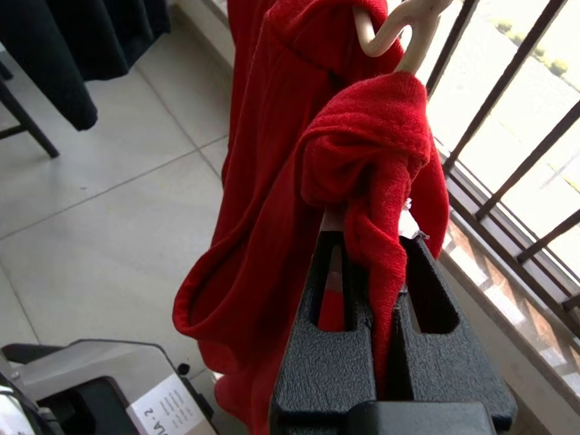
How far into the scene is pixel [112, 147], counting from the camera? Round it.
1.33 m
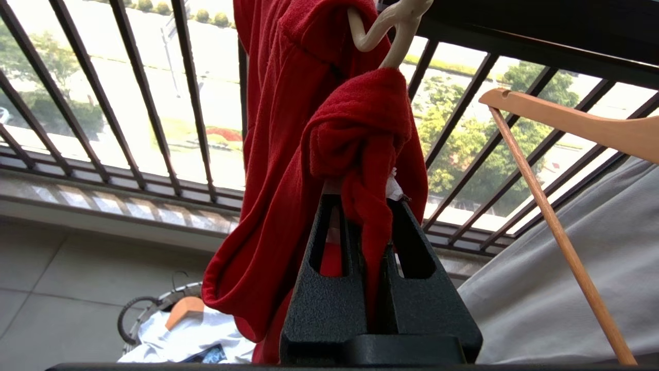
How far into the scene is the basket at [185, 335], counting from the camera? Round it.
0.91 m
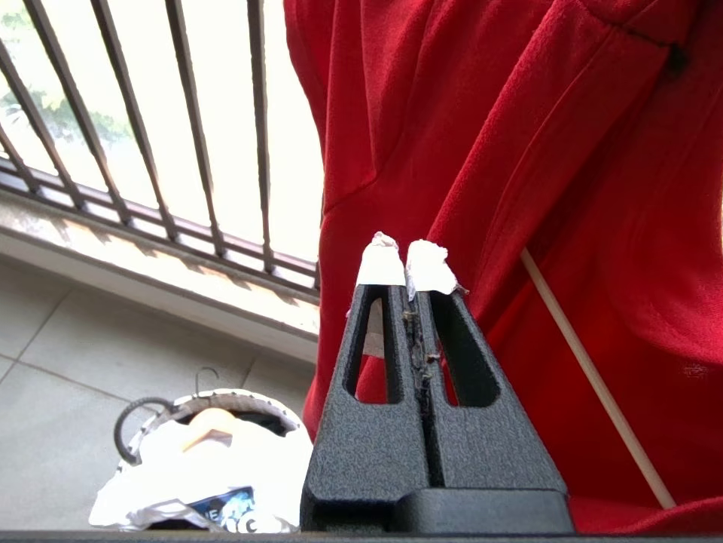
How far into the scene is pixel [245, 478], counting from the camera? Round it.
0.88 m
